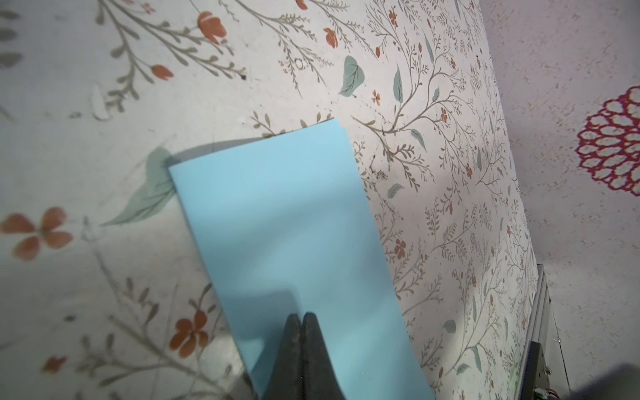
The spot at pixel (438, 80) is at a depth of 24.2 centimeters.
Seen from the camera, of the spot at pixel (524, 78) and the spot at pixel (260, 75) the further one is the spot at pixel (524, 78).
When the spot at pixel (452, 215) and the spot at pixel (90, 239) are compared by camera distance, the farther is the spot at pixel (452, 215).
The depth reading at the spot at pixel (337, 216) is 12.3 centimeters.
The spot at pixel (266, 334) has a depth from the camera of 9.1 centimeters.
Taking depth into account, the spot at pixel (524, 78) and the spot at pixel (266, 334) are 61.4 centimeters apart.
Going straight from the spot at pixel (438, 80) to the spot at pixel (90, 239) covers 30.5 centimeters.
